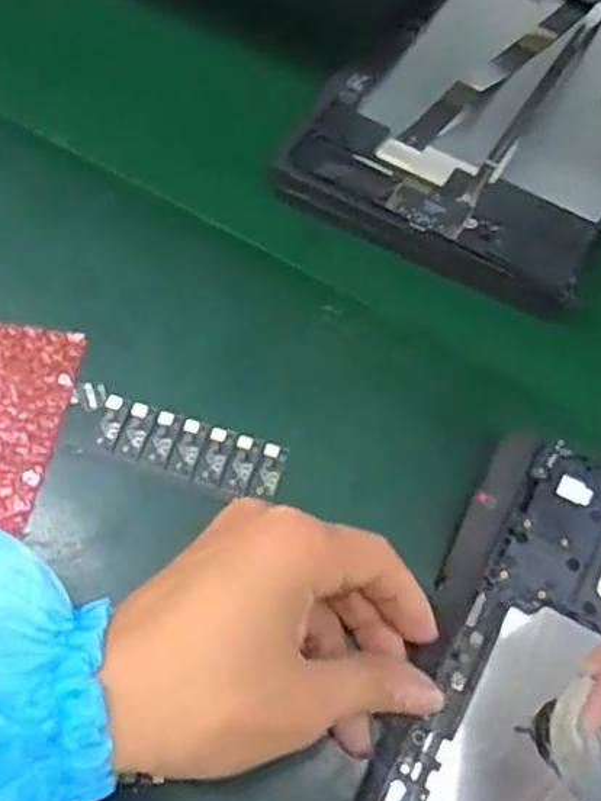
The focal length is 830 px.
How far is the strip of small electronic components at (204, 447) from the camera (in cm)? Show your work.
Edges: (98, 424), (280, 480)
Actual span ≈ 8.0 cm
Span in pixels = √((280 − 98)² + (480 − 424)²) = 190 px
Distance = focal length × actual span ÷ span in pixels = 830 × 8.0 ÷ 190 = 34.9 cm
